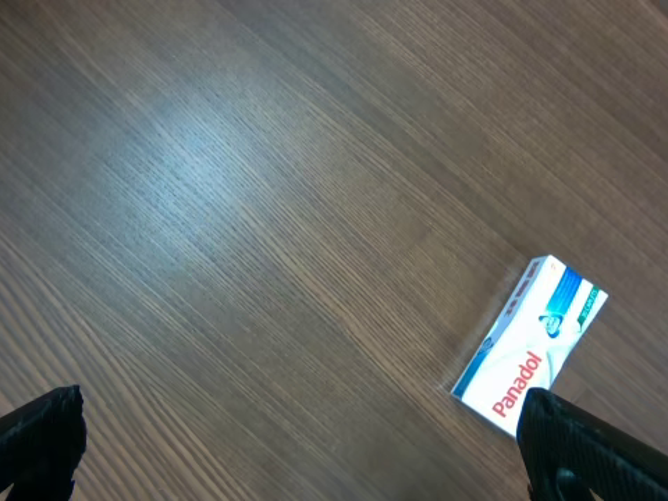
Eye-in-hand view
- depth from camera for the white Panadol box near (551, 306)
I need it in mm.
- About 308 millimetres.
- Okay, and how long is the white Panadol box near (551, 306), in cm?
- About 11.9 centimetres.
